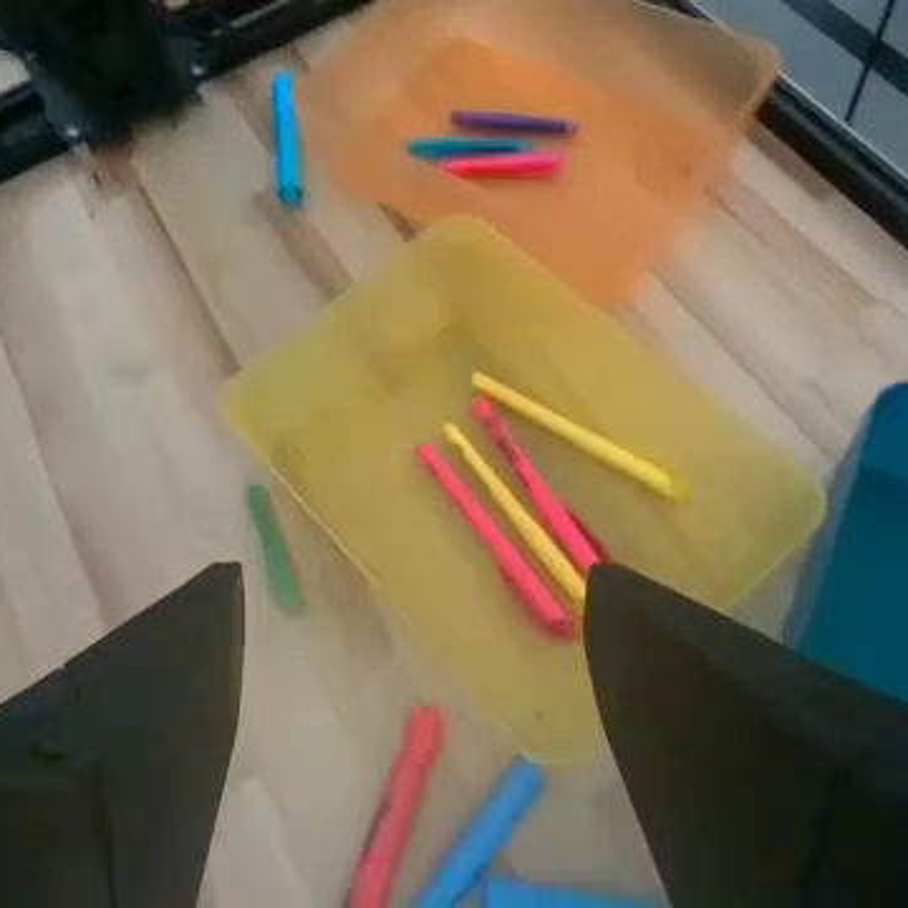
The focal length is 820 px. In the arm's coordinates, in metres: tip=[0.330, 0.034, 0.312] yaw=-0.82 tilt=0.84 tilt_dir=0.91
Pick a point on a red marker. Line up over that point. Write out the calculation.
Red marker: at (419, 740)
Going straight down, the gripper lands at: (488, 794)
Gap right in the picture ≈ -0.031 m
Gap up in the picture ≈ 0.024 m
Picture right, in the arm's axes = (cos(yaw), sin(yaw)) = (cos(-0.82), sin(-0.82)) = (0.682, -0.731)
Picture up, in the arm's axes = (-sin(yaw), cos(yaw)) = (0.731, 0.682)
Move = gap right · picture right + gap up · picture up = -0.031 · (0.682, -0.731) + 0.024 · (0.731, 0.682) = (-0.004, 0.039) m
Goal = tip + move = (0.330, 0.034) + (-0.004, 0.039) = (0.326, 0.073) m
Length of the move = √((-0.004)² + 0.039²) = 0.039 m
Lined up before the move (within 0.02 m)? 0.039 ≥ 0.02, so no
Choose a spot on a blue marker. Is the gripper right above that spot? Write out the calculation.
Blue marker: at (488, 833)
Going straight down, the gripper lands at: (488, 794)
Gap right in the picture ≈ -0.001 m
Gap up in the picture ≈ -0.018 m
Picture right, in the arm's axes = (cos(yaw), sin(yaw)) = (cos(-0.82), sin(-0.82)) = (0.682, -0.731)
Picture up, in the arm's axes = (-sin(yaw), cos(yaw)) = (0.731, 0.682)
Move = gap right · picture right + gap up · picture up = -0.001 · (0.682, -0.731) + (-0.018) · (0.731, 0.682) = (-0.014, -0.012) m
Goal = tip + move = (0.330, 0.034) + (-0.014, -0.012) = (0.316, 0.022) m
Length of the move = √((-0.014)² + (-0.012)²) = 0.018 m
Lined up (within 0.02 m)? 0.018 < 0.02, so yes
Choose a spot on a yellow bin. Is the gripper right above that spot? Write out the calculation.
Yellow bin: at (346, 394)
Going straight down, the gripper lands at: (488, 794)
Gap right in the picture ≈ -0.068 m
Gap up in the picture ≈ 0.232 m
Picture right, in the arm's axes = (cos(yaw), sin(yaw)) = (cos(-0.82), sin(-0.82)) = (0.682, -0.731)
Picture up, in the arm's axes = (-sin(yaw), cos(yaw)) = (0.731, 0.682)
Move = gap right · picture right + gap up · picture up = -0.068 · (0.682, -0.731) + 0.232 · (0.731, 0.682) = (0.123, 0.208) m
Goal = tip + move = (0.330, 0.034) + (0.123, 0.208) = (0.453, 0.242) m
Length of the move = √(0.123² + 0.208²) = 0.242 m
Lined up (within 0.02 m)? 0.242 ≥ 0.02, so no
